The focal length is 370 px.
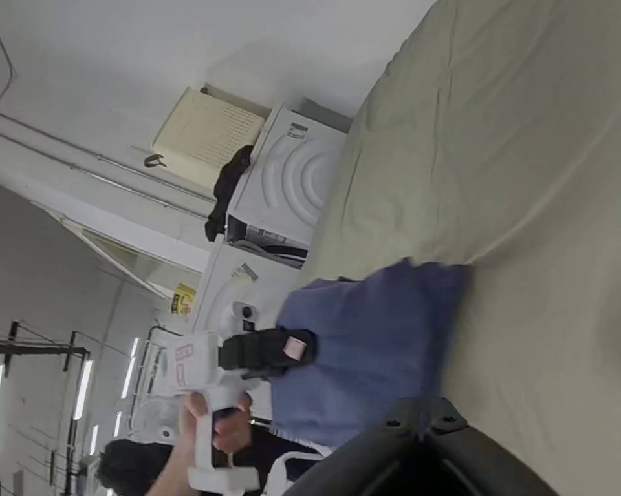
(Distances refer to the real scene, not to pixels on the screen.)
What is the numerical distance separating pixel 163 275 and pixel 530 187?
5302mm

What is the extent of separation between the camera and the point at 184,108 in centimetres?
171.0

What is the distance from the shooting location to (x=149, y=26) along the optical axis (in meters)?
1.495

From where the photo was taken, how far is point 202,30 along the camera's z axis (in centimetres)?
144.5

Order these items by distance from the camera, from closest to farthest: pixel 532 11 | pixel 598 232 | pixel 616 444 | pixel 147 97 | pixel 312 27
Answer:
pixel 616 444 < pixel 598 232 < pixel 532 11 < pixel 312 27 < pixel 147 97

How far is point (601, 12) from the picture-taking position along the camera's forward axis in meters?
0.173

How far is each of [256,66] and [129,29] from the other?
0.740 metres

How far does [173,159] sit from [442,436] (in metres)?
1.832

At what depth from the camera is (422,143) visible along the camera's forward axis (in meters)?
0.476

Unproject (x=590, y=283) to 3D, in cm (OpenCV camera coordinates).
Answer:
(13.9, 1.9, 14.6)

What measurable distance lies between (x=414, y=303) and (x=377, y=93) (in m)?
0.987

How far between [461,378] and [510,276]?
81 millimetres

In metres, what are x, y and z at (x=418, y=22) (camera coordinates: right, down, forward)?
(0.320, -0.776, 1.067)

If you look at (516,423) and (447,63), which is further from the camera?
(447,63)

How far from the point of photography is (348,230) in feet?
2.435

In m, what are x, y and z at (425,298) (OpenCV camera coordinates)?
(0.092, 0.041, 0.284)

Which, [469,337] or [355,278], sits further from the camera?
[355,278]

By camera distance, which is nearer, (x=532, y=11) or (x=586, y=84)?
(x=586, y=84)

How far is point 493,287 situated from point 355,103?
4.975ft

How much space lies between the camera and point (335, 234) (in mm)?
874

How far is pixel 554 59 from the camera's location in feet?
0.738

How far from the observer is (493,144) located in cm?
28.6

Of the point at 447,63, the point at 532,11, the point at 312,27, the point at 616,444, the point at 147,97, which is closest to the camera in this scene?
the point at 616,444
